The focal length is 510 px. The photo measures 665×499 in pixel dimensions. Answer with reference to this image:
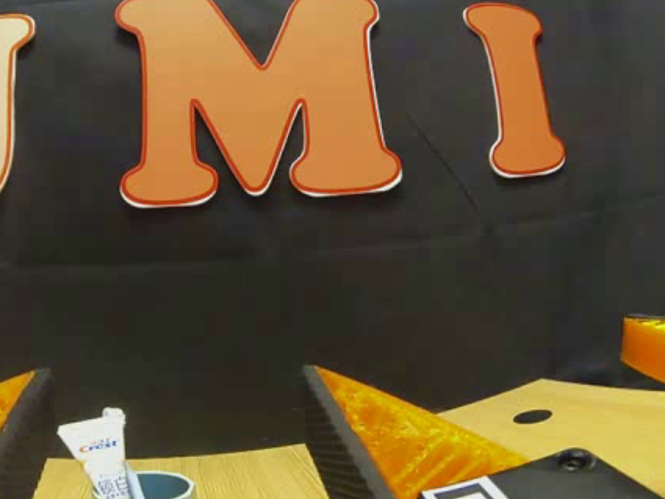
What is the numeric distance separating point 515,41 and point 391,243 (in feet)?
1.543

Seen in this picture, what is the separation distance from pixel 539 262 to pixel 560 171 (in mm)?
178

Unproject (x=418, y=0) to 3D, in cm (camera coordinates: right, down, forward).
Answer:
(17.0, -44.9, 73.4)

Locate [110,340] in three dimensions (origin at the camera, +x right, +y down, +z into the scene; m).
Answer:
(-0.279, 0.144, 0.600)

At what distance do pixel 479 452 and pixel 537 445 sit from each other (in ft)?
2.019

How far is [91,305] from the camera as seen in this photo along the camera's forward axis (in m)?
0.590

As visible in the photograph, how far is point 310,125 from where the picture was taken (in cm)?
66.4

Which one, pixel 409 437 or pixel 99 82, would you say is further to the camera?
pixel 99 82

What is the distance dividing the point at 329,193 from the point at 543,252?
407mm

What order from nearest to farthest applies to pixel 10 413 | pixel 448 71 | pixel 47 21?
pixel 10 413 → pixel 47 21 → pixel 448 71

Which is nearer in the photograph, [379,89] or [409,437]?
[409,437]

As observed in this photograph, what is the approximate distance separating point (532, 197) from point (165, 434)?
2.258 ft

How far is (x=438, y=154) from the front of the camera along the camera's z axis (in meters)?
0.734

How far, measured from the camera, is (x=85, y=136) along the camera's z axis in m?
0.576

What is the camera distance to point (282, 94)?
65.3 cm

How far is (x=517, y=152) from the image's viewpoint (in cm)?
77.6

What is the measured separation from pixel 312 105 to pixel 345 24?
16.6 centimetres

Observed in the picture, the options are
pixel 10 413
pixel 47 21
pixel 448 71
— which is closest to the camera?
pixel 10 413

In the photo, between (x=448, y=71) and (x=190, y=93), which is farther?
(x=448, y=71)

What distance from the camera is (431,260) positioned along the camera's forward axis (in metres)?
0.737

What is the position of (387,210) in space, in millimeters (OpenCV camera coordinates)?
(79, -60, 712)

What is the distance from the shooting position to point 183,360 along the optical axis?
0.633 meters

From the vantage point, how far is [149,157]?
0.599m
